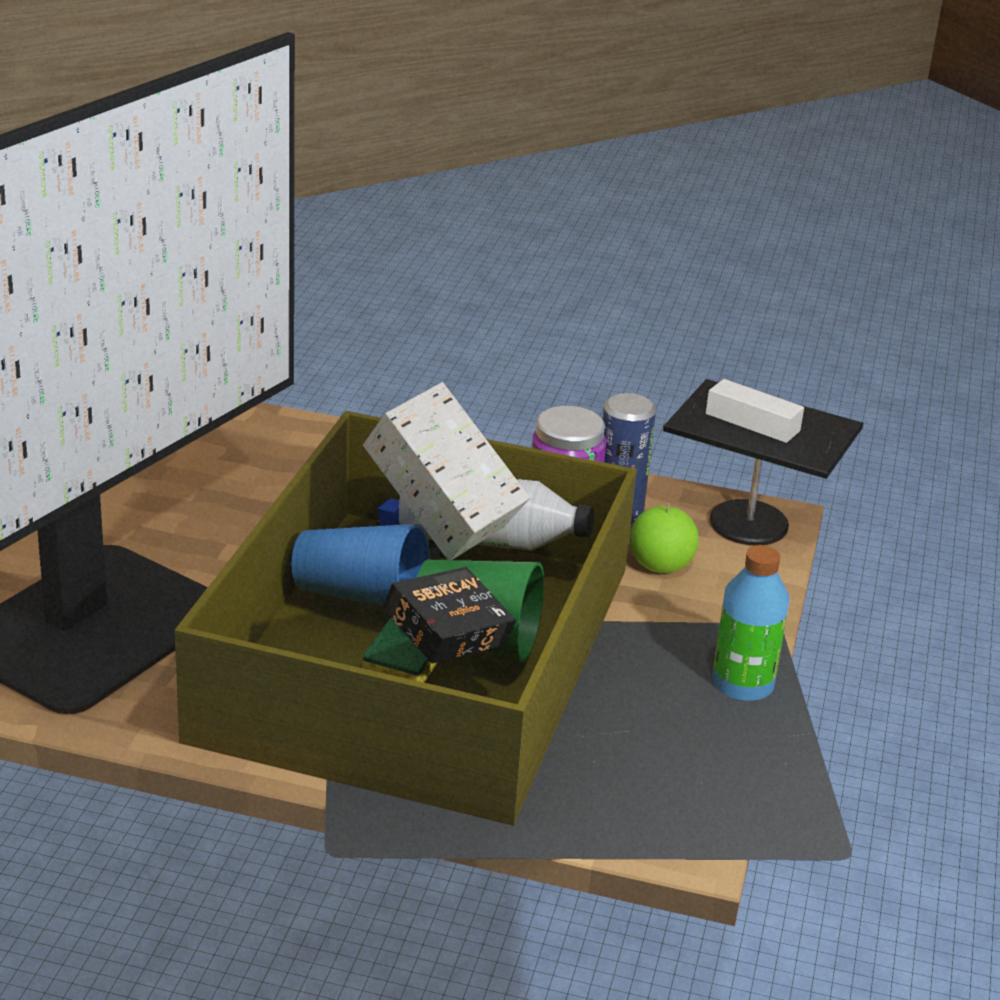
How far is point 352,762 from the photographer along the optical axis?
155.8cm

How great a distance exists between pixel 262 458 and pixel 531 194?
8.210 feet

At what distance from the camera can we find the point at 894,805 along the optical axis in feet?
8.582

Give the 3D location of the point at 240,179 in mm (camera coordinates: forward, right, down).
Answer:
(1686, -234, -289)

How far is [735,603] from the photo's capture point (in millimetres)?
1660

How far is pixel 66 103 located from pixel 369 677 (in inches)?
105.14

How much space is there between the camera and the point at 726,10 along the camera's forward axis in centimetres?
474.8

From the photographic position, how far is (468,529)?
1.670 metres

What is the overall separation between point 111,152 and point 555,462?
53.3 cm

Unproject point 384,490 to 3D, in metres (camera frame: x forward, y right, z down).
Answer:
(1.897, -0.117, -0.010)

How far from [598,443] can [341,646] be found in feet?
1.106

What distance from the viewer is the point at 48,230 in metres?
1.504

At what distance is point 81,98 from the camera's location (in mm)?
3881

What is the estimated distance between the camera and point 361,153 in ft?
14.225

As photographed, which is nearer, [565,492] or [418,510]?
[418,510]

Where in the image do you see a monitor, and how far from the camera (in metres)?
(133, 340), 1.639 metres

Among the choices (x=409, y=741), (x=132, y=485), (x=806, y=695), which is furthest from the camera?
(x=806, y=695)

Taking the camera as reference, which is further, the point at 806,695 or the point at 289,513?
the point at 806,695
